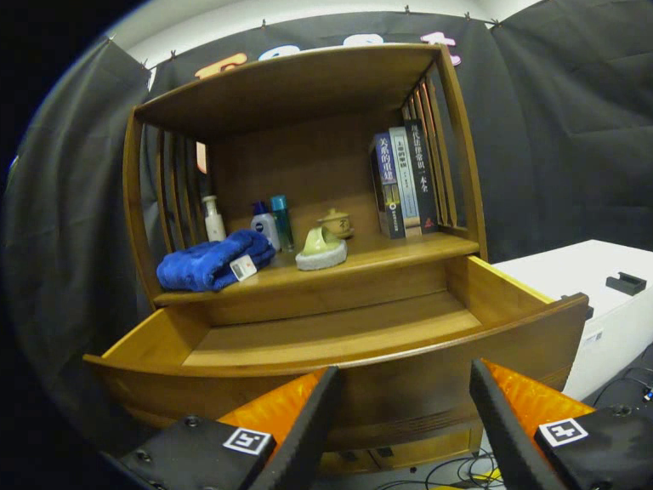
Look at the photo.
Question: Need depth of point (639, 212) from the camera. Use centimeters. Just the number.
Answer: 55.3

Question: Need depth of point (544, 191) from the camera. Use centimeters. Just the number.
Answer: 90.1

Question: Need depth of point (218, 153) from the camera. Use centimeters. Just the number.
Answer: 72.4

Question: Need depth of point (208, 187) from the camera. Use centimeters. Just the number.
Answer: 68.6

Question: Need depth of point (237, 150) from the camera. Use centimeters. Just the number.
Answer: 72.1

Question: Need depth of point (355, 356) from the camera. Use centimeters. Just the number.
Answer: 16.2

